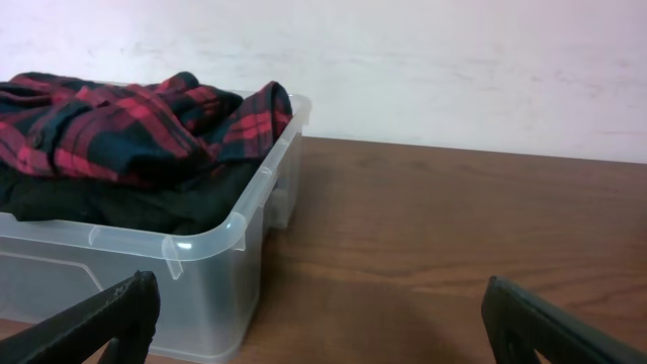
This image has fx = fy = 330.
The range from the camera to the plaid shirt at (145, 135) is 22.0 cm.
The range from the camera to the container at (66, 258) is 19.3 cm.
The range from the camera to the dark garment at (172, 211) is 21.0 cm.
To grasp the dark garment at (172, 211), the jaws have to slide left.
I need to move sideways to line up with the container at (66, 258), and the move is 15.1 cm left.
